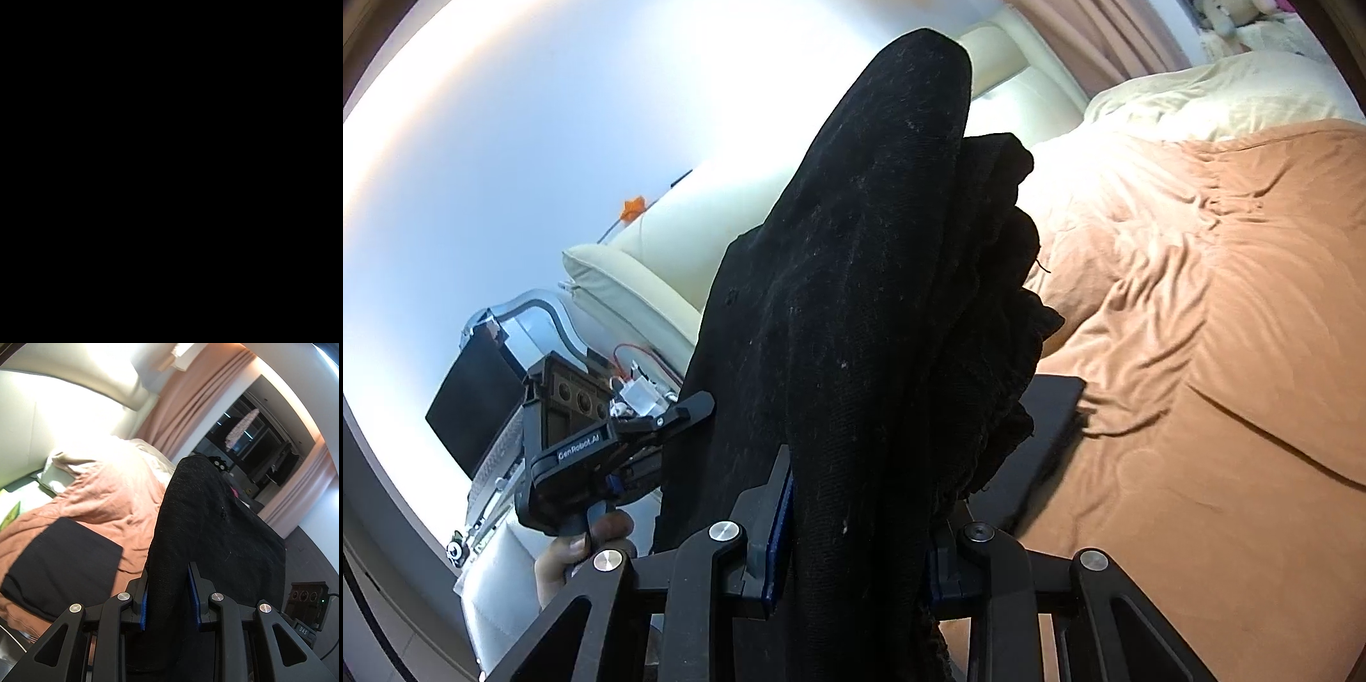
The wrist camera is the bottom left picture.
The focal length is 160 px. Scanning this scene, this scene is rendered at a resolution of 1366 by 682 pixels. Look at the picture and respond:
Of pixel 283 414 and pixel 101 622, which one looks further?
pixel 283 414

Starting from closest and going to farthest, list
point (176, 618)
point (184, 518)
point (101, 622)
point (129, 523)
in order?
point (101, 622), point (176, 618), point (184, 518), point (129, 523)

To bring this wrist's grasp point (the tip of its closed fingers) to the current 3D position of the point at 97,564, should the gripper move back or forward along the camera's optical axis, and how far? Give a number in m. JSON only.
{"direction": "forward", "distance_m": 0.222}

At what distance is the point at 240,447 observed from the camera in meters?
2.368

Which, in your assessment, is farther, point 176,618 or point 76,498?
point 76,498

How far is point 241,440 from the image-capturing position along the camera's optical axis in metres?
2.307

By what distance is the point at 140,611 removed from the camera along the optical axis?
0.069 meters

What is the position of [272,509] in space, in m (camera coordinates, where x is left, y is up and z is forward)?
(-1.282, 0.053, 1.731)

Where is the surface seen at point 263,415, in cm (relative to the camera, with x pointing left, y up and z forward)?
(-146.8, 156.3, 190.0)

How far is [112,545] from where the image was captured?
1.401 feet

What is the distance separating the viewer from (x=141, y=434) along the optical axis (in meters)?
1.612

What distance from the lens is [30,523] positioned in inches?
13.11

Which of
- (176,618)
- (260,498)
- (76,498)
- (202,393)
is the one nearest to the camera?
(176,618)

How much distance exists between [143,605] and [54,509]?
0.502 m

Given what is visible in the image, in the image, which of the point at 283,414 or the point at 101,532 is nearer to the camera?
the point at 101,532

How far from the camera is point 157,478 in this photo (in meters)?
1.019

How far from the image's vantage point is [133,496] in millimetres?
637

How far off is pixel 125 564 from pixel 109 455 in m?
0.424

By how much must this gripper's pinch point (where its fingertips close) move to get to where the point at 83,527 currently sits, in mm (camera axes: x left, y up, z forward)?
(243, 5, 283)

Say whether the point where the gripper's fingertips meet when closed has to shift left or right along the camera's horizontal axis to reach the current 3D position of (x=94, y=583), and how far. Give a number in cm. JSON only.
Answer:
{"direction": "left", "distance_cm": 16.6}

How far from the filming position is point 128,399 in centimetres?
92.1

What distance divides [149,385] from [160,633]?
5.111ft

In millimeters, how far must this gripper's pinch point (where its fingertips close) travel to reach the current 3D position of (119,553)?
335

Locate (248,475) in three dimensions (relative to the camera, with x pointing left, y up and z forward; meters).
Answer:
(-1.253, 0.602, 2.301)

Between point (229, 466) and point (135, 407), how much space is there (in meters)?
1.889

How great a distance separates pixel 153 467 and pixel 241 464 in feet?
6.600
